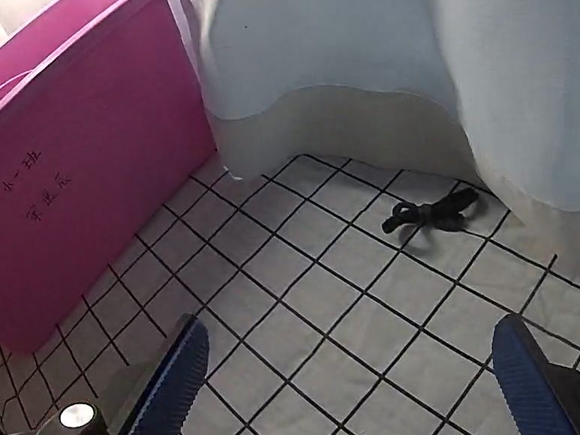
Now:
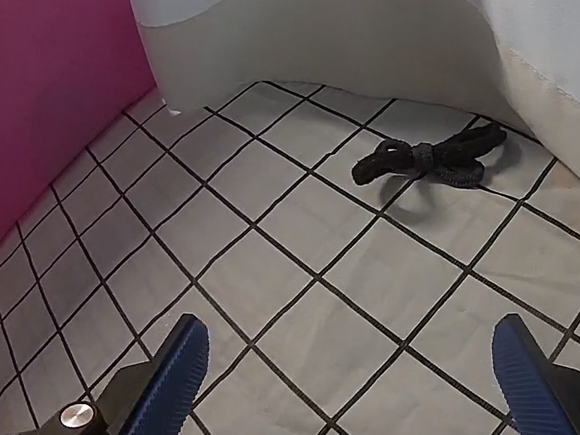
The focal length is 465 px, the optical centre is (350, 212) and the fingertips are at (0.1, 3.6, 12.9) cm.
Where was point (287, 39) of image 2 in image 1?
[324, 126]
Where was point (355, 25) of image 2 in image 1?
[373, 120]
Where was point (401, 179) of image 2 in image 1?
[411, 227]
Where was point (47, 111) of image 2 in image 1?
[137, 178]
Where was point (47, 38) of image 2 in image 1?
[138, 121]
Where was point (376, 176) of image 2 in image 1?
[396, 226]
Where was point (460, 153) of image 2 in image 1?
[449, 209]
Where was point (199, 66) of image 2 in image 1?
[258, 146]
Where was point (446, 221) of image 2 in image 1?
[441, 253]
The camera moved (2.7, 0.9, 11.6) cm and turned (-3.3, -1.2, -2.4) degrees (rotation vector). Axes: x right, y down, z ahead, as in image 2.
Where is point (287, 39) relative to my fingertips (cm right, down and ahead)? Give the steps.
Same point in image 1: (324, 126)
Lens distortion: too large to triangulate
Estimated depth ≈ 26.0 cm
Right of the camera ≈ -3.7 cm
Down from the camera ≈ -10.3 cm
From the fingertips = (right, down, depth) − fingertips = (-3.7, -10.3, 26.0) − (0.1, 3.6, 12.9) = (-3.8, -13.9, 13.1) cm
Between the fingers? no
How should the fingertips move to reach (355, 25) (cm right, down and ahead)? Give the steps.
Same point in image 1: (373, 120)
Lens distortion: too large to triangulate
Estimated depth ≈ 23.1 cm
Right of the camera ≈ 0.3 cm
Down from the camera ≈ -9.9 cm
From the fingertips = (right, down, depth) − fingertips = (0.3, -9.9, 23.1) − (0.1, 3.6, 12.9) = (0.2, -13.5, 10.2) cm
Between the fingers? no
